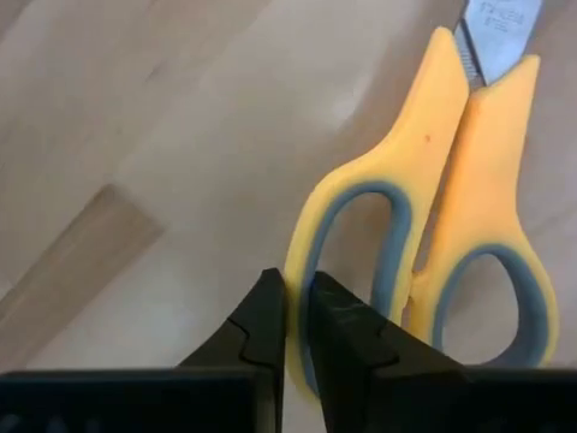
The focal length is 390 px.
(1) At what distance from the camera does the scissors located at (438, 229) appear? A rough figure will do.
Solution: ~100 millimetres.
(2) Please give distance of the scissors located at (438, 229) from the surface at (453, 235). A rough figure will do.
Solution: ~4 millimetres.
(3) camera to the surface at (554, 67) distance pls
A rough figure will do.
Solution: ~107 millimetres.
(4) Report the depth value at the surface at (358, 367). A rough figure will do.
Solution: ~61 millimetres.
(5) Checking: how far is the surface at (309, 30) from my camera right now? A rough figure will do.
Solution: ~98 millimetres.
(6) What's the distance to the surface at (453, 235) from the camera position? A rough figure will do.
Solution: ~98 millimetres.
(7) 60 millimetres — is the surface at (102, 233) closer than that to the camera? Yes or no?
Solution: No.
